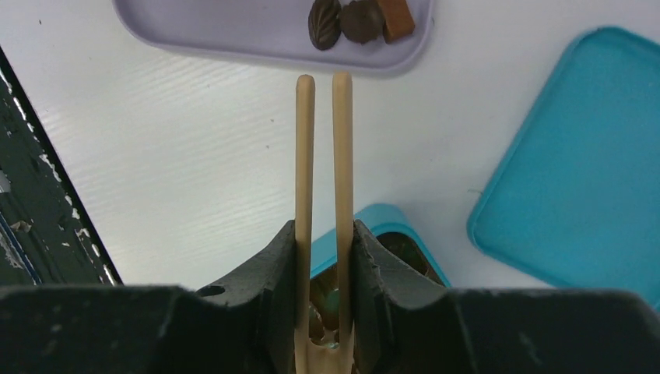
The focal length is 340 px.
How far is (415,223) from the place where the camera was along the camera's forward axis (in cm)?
27.2

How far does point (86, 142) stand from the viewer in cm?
26.2

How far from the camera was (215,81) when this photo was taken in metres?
0.250

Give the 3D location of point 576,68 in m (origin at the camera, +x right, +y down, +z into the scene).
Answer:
(0.181, -0.087, 0.243)

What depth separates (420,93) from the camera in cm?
25.0

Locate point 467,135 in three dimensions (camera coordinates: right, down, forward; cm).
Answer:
(10.6, -4.0, 25.7)

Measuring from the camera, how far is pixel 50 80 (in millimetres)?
253

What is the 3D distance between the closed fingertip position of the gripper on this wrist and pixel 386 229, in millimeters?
75

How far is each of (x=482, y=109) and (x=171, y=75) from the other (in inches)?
9.23

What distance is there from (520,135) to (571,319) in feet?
0.838

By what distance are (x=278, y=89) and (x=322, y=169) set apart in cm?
6.8

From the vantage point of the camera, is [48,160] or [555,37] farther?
[48,160]

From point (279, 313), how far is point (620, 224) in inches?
12.16

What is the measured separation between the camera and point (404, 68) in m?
0.246

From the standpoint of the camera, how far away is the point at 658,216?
265 millimetres

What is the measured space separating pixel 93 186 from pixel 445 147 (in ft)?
0.926

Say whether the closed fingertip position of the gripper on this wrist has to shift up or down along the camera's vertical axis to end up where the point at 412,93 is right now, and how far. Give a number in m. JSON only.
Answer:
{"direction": "up", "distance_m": 0.088}

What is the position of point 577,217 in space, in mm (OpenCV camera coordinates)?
(199, 24, 266)

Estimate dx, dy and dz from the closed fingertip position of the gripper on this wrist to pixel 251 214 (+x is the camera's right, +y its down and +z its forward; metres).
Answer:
(-0.061, 0.005, 0.122)

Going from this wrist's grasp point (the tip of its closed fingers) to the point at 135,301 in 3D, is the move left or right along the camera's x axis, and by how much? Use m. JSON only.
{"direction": "left", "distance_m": 0.018}

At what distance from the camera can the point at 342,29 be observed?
8.76 inches

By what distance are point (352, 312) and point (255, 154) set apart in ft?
0.564

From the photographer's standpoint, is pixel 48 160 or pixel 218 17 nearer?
pixel 218 17

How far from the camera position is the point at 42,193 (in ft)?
0.886
